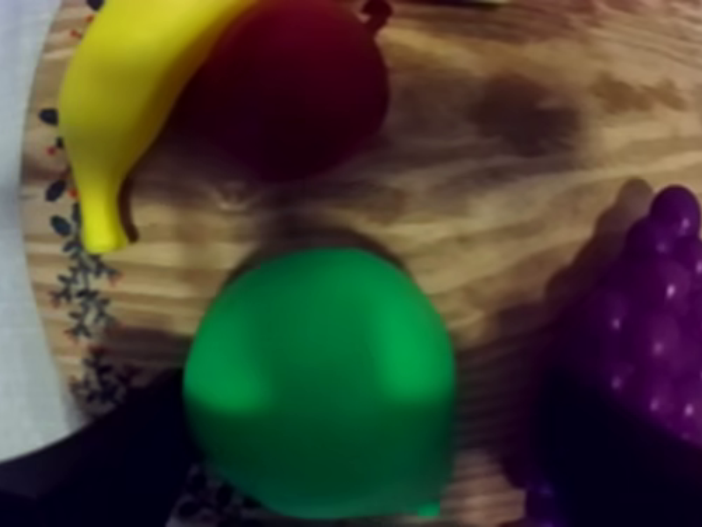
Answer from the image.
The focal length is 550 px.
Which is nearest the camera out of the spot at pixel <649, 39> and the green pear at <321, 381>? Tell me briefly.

Should be the green pear at <321, 381>.

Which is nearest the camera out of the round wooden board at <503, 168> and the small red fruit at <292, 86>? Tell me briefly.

Should be the small red fruit.

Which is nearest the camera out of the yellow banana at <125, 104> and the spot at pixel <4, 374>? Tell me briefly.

Should be the yellow banana at <125, 104>.

